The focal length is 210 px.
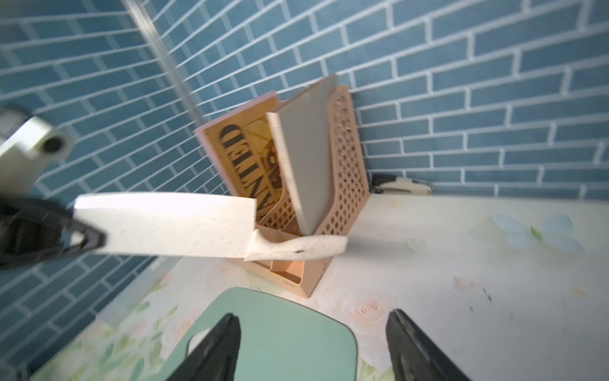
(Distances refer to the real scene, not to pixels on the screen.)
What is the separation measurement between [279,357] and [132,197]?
0.992ft

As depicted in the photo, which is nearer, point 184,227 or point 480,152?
point 184,227

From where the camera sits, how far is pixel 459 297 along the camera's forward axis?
1.079 feet

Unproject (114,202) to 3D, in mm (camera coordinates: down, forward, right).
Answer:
(7, 237, -213)

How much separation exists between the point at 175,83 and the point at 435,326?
923 mm

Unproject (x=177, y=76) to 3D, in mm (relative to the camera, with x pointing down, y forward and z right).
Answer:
(-372, 720, -436)

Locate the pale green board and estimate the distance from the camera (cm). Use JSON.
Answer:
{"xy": [283, 333], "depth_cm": 37.0}

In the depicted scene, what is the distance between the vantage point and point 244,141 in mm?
465

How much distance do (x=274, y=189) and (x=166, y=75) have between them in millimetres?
560

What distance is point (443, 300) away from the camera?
333mm

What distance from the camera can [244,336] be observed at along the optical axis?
388 millimetres

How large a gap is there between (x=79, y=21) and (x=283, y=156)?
0.69 meters

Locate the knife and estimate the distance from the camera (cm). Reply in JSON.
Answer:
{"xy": [164, 224], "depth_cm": 24.8}

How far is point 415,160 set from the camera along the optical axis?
1.686 ft

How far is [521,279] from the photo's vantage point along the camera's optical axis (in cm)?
32.2

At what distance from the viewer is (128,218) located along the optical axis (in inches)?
9.44

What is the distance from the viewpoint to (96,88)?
0.57 metres

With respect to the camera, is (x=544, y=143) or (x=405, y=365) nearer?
(x=405, y=365)
